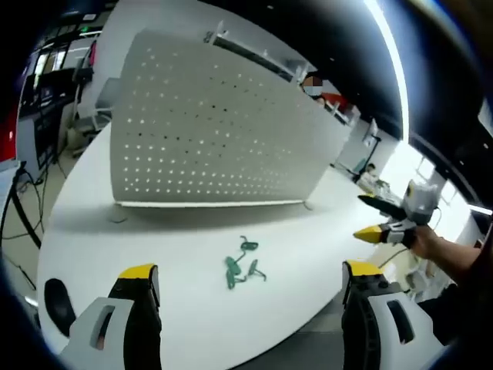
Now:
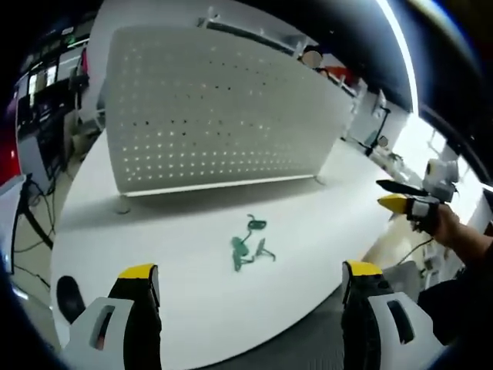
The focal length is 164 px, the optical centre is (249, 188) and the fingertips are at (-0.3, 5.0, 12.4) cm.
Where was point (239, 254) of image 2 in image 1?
[233, 273]
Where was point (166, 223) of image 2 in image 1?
[159, 237]
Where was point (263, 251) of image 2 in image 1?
[255, 271]
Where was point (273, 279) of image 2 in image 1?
[264, 298]
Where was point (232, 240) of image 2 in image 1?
[225, 259]
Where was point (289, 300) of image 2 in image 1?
[279, 317]
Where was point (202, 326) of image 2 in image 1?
[198, 339]
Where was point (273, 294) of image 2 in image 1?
[264, 312]
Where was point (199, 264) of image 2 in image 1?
[194, 280]
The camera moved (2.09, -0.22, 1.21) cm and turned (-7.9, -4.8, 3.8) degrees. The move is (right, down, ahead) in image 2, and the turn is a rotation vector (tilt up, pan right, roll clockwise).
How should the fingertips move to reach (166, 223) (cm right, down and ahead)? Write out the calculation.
Same point in image 1: (159, 237)
Lens distortion: too large to triangulate
Depth by eye ≈ 30.9 cm
Right of the camera ≈ -17.5 cm
Down from the camera ≈ 7.2 cm
Offset = (right, down, depth) − fingertips = (-17.5, 7.2, 30.9) − (-0.3, 5.0, 12.4) = (-17.2, 2.2, 18.5) cm
Would the fingertips close on that exact spot? no
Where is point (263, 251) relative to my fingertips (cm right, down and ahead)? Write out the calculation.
Same point in image 1: (255, 271)
Lens distortion: small
Without the rotation = (255, 271) rotated by (7.9, 4.8, -3.8) degrees = (273, 244)
Shift in x = 273 − 263 = 10 px
Pixels from centre = 273 − 249 = 24 px
Depth = (focal length × move right − pixels from centre × move ahead) / shift = (164 × 2.09 − 24 × 1.21) / 10 = (342.76 − 29.04) / 10 = 313.72 / 10 = 31.4 cm
Right of the camera ≈ 3.0 cm
Down from the camera ≈ 12.7 cm
Offset = (right, down, depth) − fingertips = (3.0, 12.7, 31.4) − (-0.3, 5.0, 12.4) = (3.3, 7.7, 19.0) cm
Would the fingertips close on that exact spot? no
